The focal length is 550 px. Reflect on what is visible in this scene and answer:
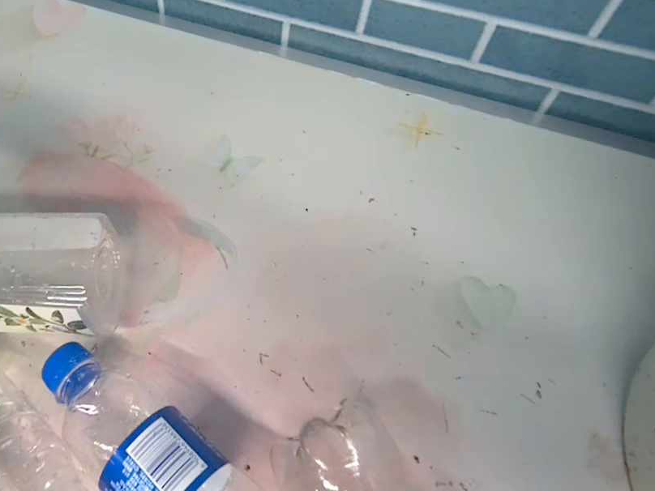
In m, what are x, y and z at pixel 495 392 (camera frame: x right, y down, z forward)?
(0.093, 0.082, 0.364)

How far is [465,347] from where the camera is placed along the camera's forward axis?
14.77 inches

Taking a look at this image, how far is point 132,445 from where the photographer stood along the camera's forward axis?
0.257 meters

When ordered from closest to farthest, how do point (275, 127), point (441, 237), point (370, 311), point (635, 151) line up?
1. point (370, 311)
2. point (441, 237)
3. point (275, 127)
4. point (635, 151)

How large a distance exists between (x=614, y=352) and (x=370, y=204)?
0.165m

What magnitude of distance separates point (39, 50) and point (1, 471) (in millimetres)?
344

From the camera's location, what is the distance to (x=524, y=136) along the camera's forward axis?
47.1cm

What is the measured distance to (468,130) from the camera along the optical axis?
0.466 m

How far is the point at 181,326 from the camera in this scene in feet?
1.136

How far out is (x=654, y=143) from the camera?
0.506 meters

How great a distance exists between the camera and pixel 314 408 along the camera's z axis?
0.338m

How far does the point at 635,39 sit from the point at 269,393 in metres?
0.339

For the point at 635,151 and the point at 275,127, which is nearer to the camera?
the point at 275,127

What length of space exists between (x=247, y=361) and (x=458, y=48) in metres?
0.296

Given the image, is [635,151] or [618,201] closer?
[618,201]

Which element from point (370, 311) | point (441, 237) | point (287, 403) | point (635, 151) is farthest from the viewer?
point (635, 151)

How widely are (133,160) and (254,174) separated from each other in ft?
0.311

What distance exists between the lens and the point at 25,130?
40.2 cm

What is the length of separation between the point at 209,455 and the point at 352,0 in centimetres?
35.6

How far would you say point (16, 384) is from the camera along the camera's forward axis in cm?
30.8

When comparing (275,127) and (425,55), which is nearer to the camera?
(275,127)

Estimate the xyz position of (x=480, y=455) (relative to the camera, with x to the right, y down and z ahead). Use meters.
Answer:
(0.080, 0.112, 0.344)

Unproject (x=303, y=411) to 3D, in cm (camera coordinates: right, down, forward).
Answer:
(-1.7, 9.4, 33.6)
